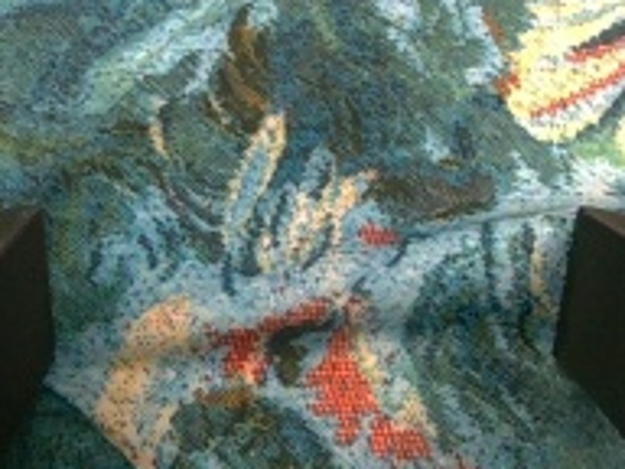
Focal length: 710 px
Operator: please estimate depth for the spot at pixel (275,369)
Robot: 9.5 centimetres.
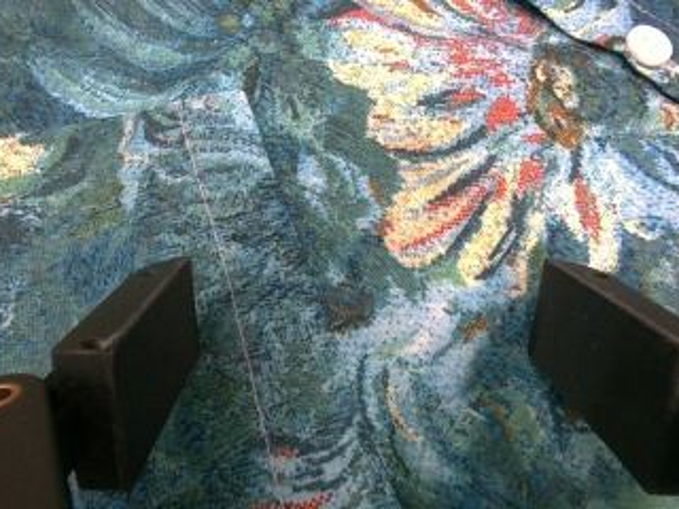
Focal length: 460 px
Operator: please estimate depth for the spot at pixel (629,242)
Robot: 10.4 centimetres.
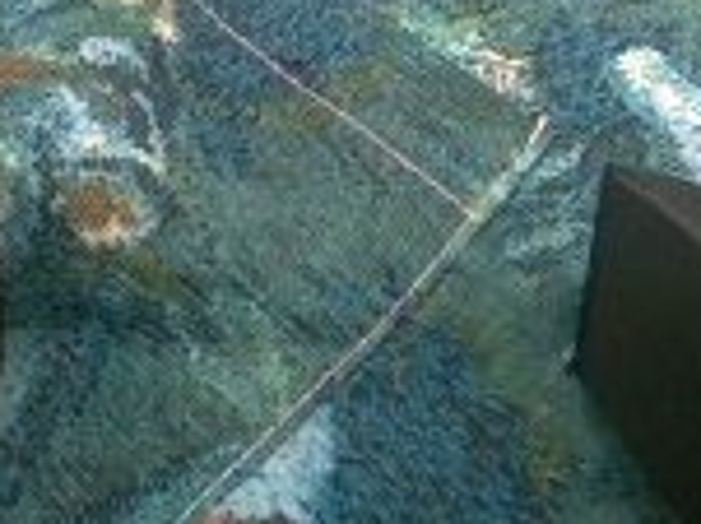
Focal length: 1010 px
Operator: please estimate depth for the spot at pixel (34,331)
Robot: 9.5 centimetres.
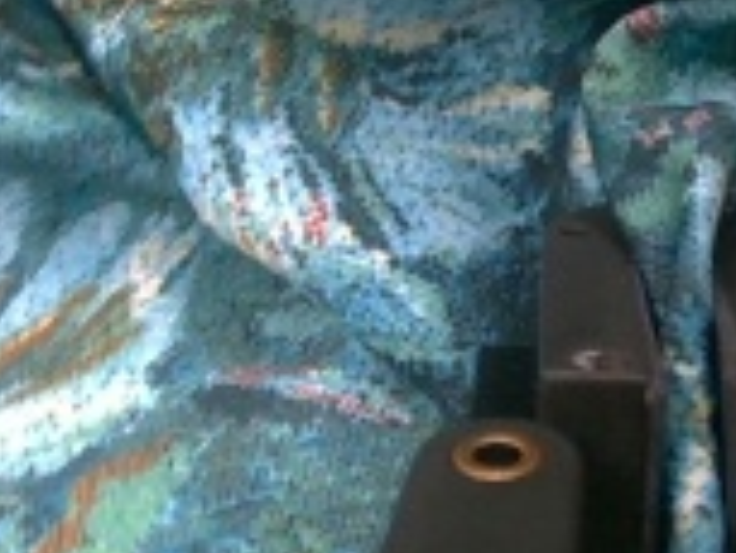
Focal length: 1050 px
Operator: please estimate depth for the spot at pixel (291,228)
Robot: 9.7 centimetres.
